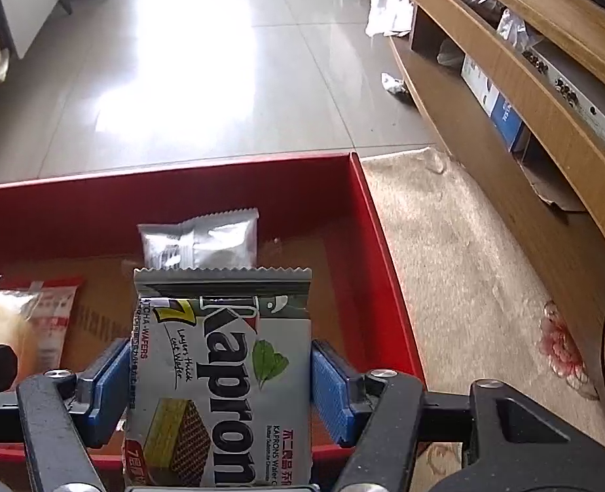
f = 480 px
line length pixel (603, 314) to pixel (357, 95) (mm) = 678
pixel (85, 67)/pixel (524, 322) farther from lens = pixel (85, 67)
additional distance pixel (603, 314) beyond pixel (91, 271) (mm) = 187
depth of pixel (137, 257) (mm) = 321
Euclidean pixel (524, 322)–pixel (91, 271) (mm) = 296
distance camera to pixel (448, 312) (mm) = 307
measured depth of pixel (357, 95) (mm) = 995
